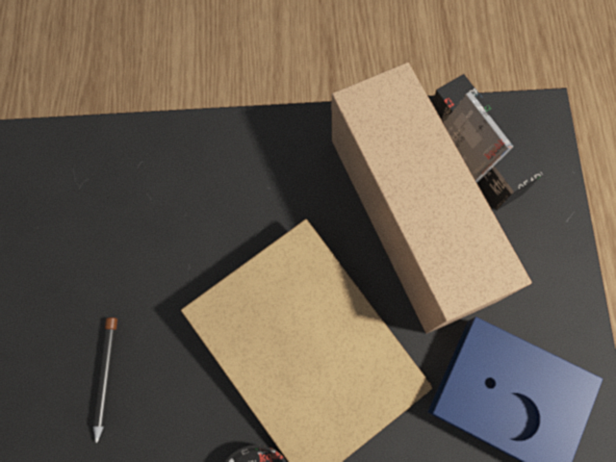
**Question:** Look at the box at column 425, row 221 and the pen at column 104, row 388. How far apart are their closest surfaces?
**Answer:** 25.7 cm

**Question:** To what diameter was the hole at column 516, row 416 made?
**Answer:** 3.8 cm

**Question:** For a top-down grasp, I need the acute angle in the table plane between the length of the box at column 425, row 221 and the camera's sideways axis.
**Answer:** 67 deg

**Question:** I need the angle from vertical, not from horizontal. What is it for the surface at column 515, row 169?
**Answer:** 90 deg

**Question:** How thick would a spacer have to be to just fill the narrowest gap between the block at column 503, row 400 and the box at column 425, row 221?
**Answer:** 0.4 cm

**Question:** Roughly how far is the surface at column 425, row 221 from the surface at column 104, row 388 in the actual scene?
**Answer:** 31.9 cm

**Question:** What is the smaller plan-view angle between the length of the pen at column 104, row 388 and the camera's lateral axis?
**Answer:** 88 deg

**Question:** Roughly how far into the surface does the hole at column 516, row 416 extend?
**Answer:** 1.0 cm

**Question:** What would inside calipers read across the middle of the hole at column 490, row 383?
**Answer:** 1.0 cm

